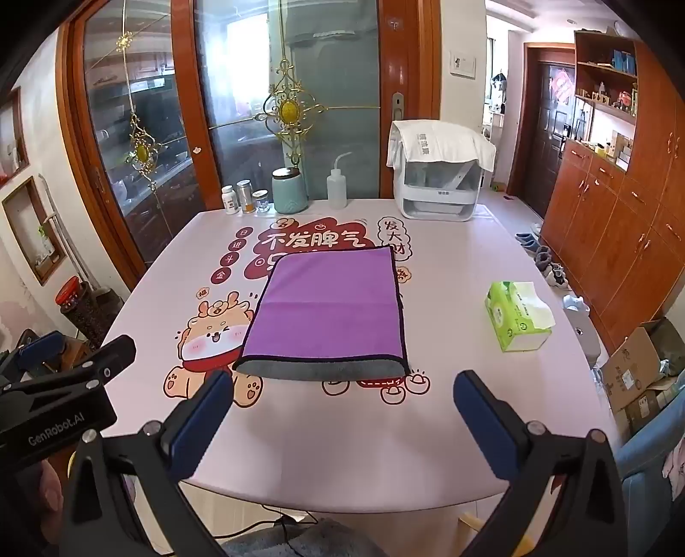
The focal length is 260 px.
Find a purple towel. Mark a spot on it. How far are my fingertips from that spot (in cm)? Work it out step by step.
Where the fingertips would meet: at (345, 366), depth ≈ 12.9 cm
Purple towel: at (326, 320), depth ≈ 49.5 cm
Ahead = object depth − fingertip depth = 49.5 − 12.9 = 36.6 cm
Right of the fingertips ≈ -3.2 cm
Down from the fingertips ≈ 1.2 cm
Total distance = √(ahead² + right² + down²) = √(36.6² + (-3.2)² + 1.2²) = 36.8 cm
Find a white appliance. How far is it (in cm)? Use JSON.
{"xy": [439, 161], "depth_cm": 59.6}
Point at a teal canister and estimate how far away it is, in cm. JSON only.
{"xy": [289, 190], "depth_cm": 76.5}
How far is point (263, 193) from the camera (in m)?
0.82
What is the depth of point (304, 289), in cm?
55.6
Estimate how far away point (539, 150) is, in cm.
210.0
